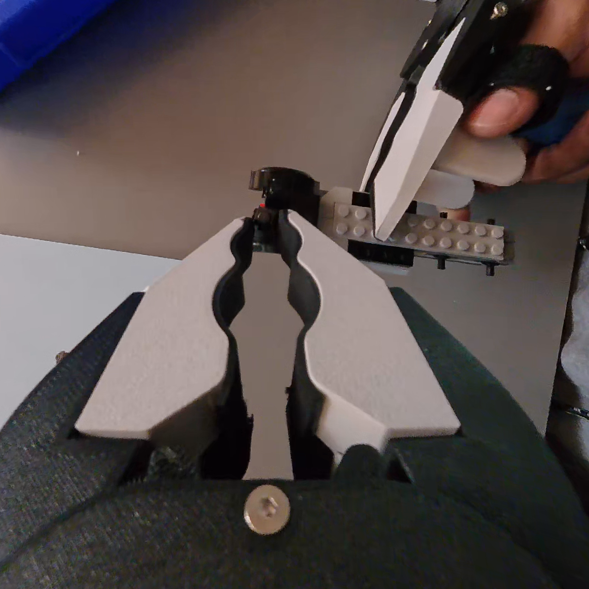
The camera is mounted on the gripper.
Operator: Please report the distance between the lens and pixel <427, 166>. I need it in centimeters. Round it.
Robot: Its depth is about 16 centimeters.
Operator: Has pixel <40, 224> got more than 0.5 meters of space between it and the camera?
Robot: no
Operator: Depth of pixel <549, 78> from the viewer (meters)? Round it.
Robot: 0.15 meters from the camera.
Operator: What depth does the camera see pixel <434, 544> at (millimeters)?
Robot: Pixel <434, 544> sits about 52 millimeters away.
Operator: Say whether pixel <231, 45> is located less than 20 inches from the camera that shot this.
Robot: yes
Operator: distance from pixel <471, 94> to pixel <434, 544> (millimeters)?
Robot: They're about 172 millimeters apart.
